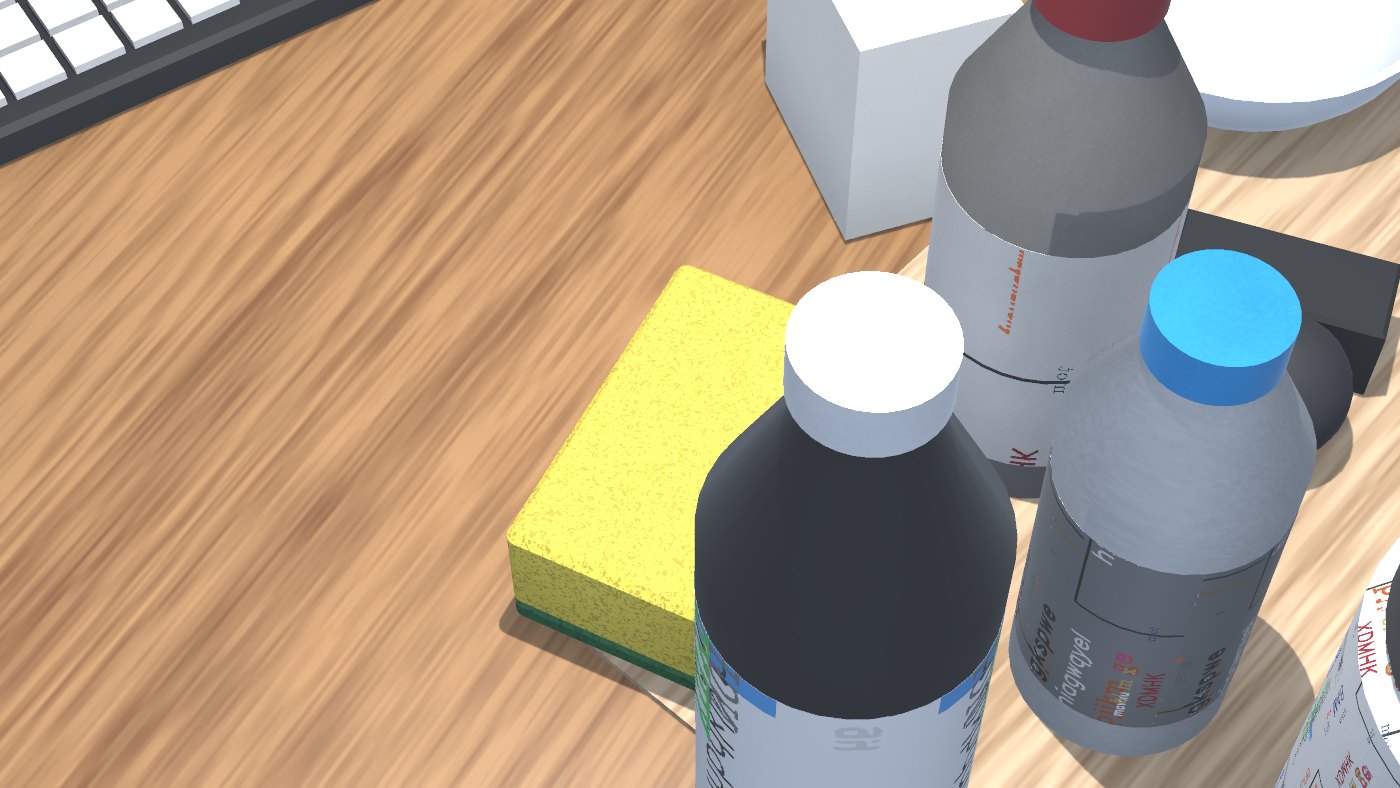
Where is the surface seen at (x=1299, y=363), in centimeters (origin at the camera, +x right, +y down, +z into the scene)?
(15.2, -0.8, 55.8)

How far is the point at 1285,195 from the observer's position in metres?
0.642

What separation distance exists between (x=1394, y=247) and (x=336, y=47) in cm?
32.2

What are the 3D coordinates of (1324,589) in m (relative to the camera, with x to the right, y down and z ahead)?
(0.160, 0.050, 0.563)

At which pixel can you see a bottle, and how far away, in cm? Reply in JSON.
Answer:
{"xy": [1164, 510], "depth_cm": 45.5}

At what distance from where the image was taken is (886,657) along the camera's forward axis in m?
0.398

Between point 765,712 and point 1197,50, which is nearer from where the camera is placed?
point 765,712

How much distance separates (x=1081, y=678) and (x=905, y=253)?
0.162 meters

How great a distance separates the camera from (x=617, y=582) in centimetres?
52.3

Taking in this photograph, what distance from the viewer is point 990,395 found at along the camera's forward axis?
0.549 m

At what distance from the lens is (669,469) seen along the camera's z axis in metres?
0.541

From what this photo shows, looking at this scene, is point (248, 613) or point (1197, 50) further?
point (1197, 50)

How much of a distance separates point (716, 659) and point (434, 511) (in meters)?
0.172

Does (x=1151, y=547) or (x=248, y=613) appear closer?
(x=1151, y=547)

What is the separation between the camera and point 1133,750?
1.749 ft

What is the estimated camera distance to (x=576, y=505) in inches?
21.06

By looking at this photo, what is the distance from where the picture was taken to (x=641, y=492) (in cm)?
53.7

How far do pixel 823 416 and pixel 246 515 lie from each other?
0.841 feet
